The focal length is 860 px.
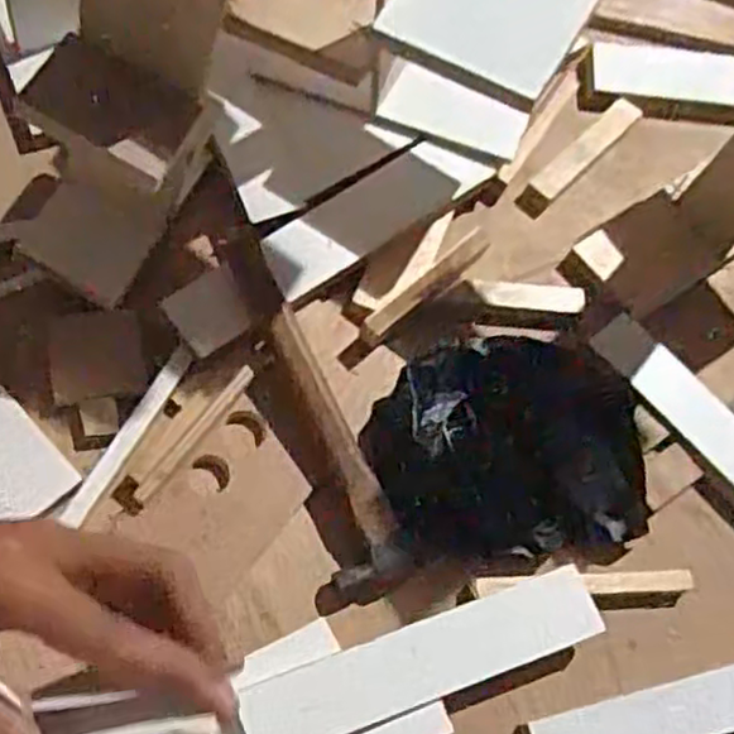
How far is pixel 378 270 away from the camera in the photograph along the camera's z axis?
80.8cm

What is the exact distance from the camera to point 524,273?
0.86m

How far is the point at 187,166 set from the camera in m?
0.79

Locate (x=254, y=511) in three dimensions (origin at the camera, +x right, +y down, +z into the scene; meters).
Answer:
(-0.093, 0.120, 0.700)

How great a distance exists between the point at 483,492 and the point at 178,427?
259 millimetres

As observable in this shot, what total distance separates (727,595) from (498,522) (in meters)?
0.20

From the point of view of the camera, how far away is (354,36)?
80.4cm

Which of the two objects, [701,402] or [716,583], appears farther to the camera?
[701,402]

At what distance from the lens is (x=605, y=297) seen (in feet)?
2.81

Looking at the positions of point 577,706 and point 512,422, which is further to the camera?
point 512,422

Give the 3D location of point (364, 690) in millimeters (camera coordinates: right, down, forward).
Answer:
(0, 244, 624)

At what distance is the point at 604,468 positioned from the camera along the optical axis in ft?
2.55

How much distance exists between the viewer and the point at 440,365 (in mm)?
759

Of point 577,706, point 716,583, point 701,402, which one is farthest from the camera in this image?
point 701,402

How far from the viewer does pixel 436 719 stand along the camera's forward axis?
63.2 centimetres

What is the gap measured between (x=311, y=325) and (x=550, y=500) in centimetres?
25.1

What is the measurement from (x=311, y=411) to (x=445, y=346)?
12.5 cm

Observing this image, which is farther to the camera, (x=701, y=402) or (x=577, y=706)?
(x=701, y=402)

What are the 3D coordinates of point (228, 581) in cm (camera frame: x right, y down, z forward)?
(-11.2, 17.5, 67.5)

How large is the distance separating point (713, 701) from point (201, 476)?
0.44 meters

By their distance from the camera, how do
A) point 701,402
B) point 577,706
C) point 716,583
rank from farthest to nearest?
point 701,402 > point 716,583 > point 577,706

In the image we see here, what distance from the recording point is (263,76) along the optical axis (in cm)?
83.9

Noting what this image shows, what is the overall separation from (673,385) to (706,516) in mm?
119
